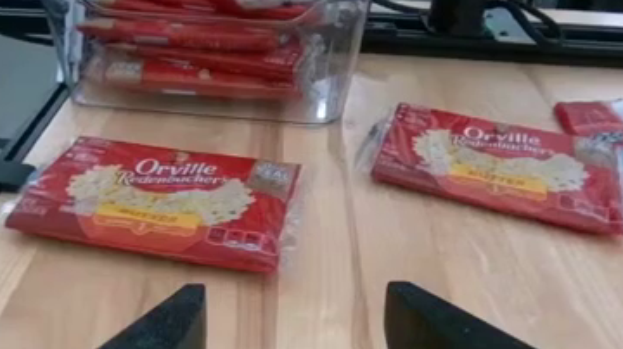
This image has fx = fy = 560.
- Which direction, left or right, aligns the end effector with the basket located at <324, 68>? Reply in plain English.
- Going by the photo, right.
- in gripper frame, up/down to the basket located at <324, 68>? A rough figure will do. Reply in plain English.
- Roughly 6 millimetres up.
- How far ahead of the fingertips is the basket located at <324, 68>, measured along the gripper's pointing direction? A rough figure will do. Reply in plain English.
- It's 334 millimetres.
